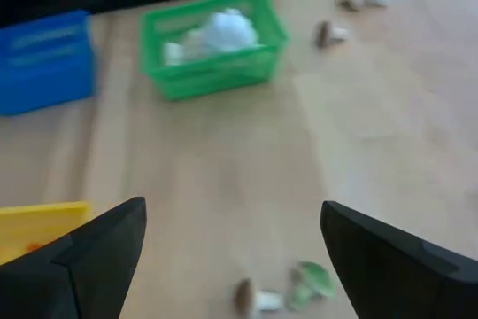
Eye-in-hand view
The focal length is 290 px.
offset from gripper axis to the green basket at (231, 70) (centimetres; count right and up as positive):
1.2, 3.8
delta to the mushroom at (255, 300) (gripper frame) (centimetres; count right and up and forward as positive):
2.1, -10.4, 5.4
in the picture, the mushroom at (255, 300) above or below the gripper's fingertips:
below
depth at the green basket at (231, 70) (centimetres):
30.9
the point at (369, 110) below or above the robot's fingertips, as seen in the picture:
above
